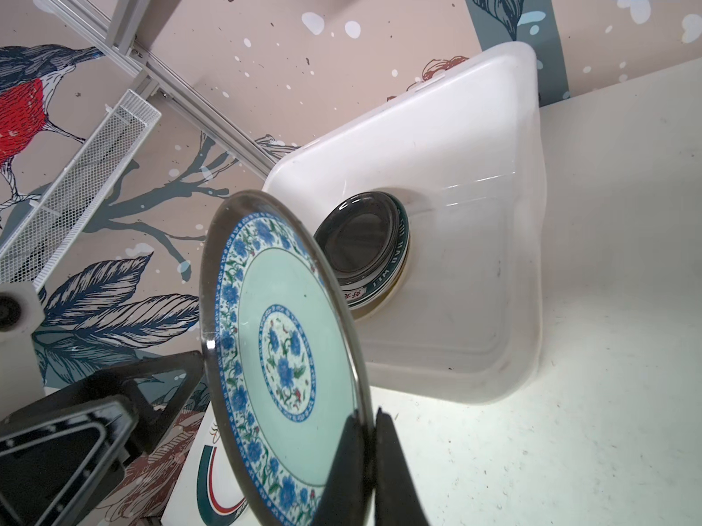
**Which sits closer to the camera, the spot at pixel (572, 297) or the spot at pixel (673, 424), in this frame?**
The spot at pixel (673, 424) is nearer.

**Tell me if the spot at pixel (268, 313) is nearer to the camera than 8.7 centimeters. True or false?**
false

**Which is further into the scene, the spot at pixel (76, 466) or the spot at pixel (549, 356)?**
The spot at pixel (549, 356) is the farther one.

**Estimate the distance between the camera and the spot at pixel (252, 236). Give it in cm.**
Close to 16.2 centimeters.

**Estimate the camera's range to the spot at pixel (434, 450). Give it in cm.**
Depth: 30.6 centimeters.

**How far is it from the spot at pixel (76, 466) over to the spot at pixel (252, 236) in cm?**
About 12.8 centimeters apart.

